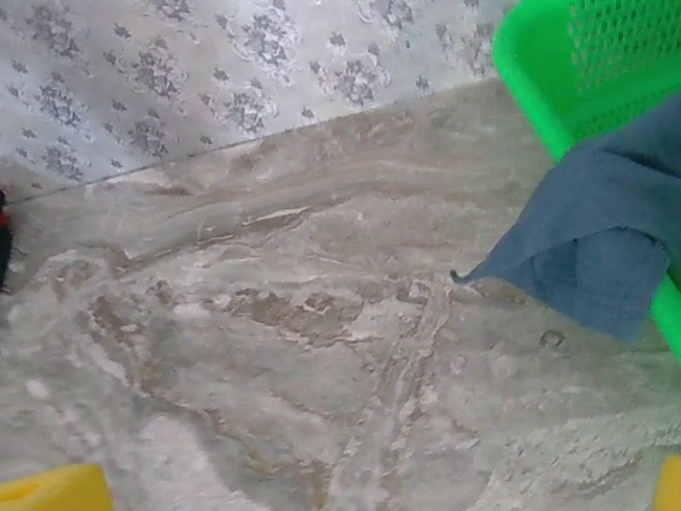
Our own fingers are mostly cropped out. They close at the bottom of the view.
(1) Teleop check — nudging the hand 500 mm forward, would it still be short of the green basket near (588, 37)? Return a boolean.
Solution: false
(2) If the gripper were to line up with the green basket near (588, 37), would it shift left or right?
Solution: right
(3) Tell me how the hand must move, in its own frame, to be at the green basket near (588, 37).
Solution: right 154 mm, then up 60 mm, then forward 367 mm
